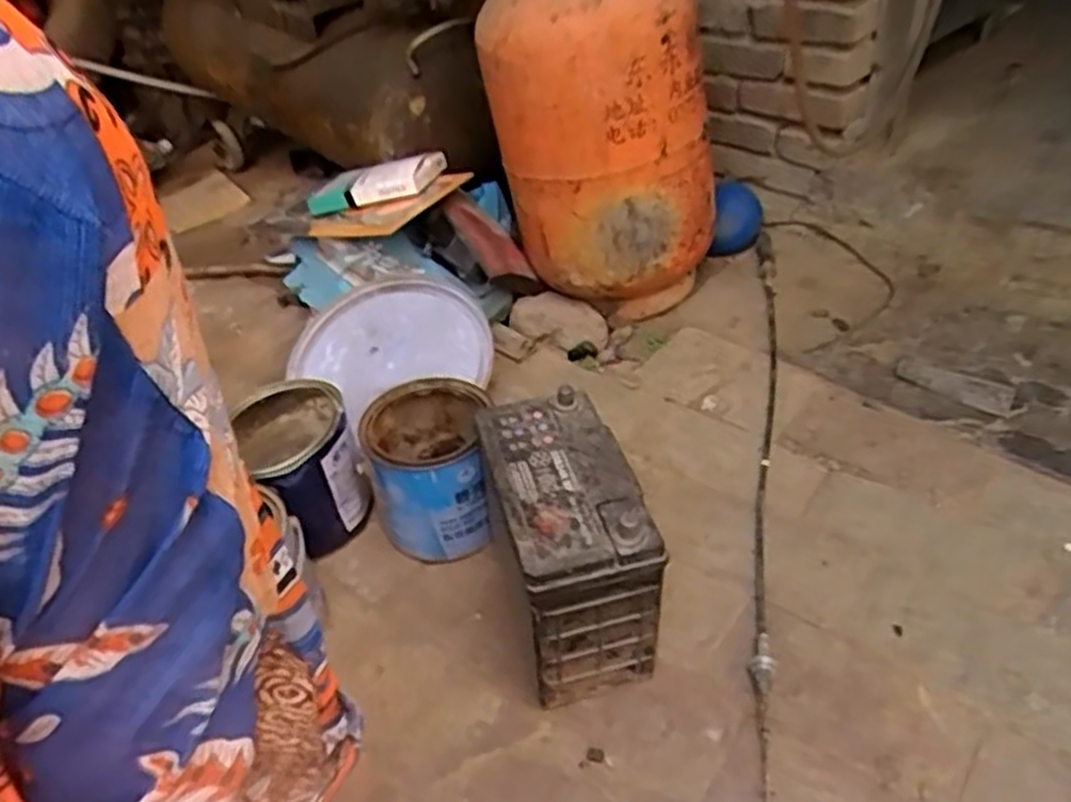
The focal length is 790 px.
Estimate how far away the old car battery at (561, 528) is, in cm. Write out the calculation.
Endpoints: (550, 394), (616, 685)
Actual size ≈ 30.8 cm
Size in the image = √((616 - 550)² + (685 - 394)²) = 298 px
Distance from the camera = focal length × actual size / size in the image = 790 × 30.8 / 298 = 81.7 cm
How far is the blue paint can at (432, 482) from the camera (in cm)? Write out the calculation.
Endpoints: (426, 378), (426, 563)
Actual size ≈ 22.6 cm
Size in the image = 563 - 378 = 185 px
Distance from the camera = focal length × actual size / size in the image = 790 × 22.6 / 185 = 96.5 cm
